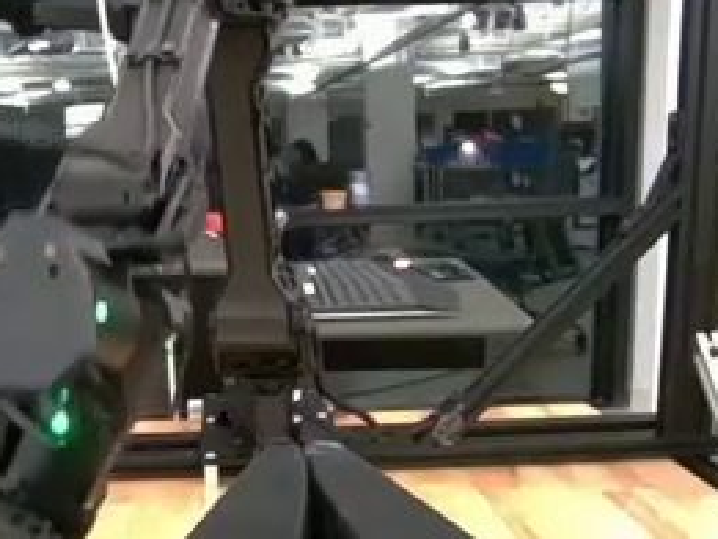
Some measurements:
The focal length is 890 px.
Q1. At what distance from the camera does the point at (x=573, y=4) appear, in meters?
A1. ~3.734 m

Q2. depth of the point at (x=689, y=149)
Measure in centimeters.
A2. ~79.2 cm

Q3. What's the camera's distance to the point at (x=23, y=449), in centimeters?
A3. ~38.3 cm

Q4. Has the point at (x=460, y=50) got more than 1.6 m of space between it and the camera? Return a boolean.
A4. true

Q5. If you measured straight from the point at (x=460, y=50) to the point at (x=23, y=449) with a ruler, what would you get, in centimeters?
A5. ~350.1 cm

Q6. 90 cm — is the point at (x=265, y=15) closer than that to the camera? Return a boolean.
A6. true

